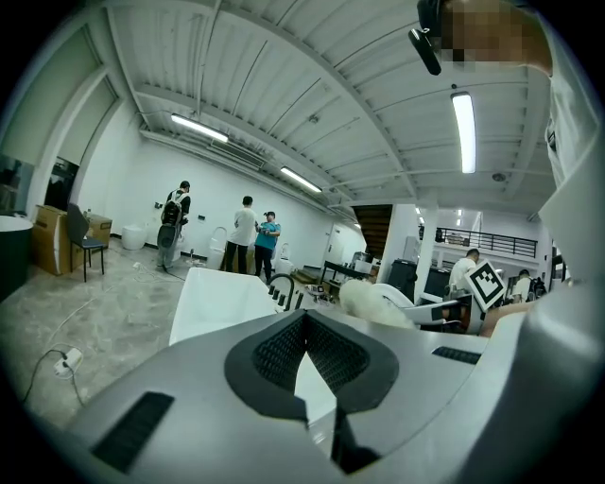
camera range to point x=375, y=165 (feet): 8.3
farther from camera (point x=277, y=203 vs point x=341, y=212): point x=341, y=212
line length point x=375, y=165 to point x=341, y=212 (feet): 9.6
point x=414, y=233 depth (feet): 15.4
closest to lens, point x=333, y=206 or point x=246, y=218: point x=246, y=218
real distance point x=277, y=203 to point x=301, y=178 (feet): 5.1
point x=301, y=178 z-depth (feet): 10.8
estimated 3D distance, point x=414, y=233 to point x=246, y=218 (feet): 18.6
